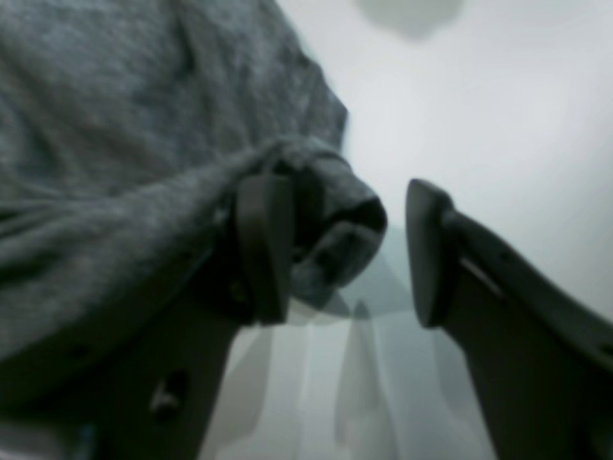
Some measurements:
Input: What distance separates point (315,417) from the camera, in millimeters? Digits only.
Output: 132
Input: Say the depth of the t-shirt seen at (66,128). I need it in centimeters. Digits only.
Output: 15.4
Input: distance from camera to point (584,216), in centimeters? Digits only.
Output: 15.5
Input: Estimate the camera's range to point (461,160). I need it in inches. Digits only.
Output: 6.5
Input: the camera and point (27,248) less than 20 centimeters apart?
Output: Yes
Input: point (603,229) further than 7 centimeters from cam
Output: Yes
